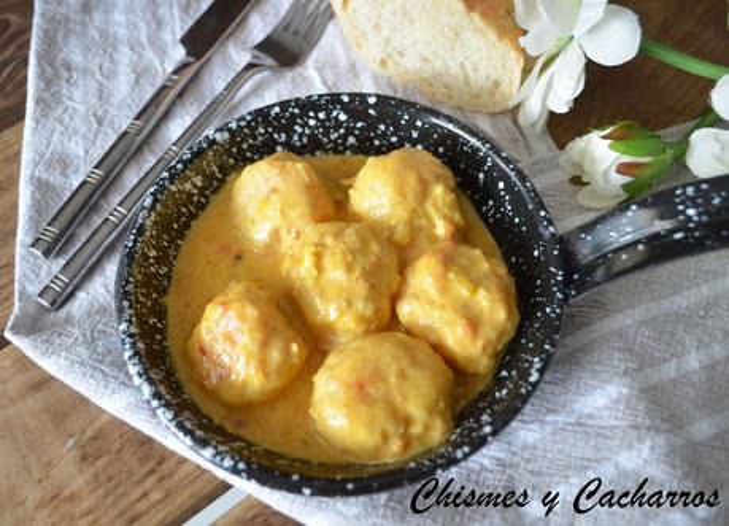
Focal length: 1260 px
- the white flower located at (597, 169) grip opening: 3.0 cm
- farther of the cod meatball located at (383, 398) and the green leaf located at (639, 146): the green leaf
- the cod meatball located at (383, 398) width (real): 4.6 cm
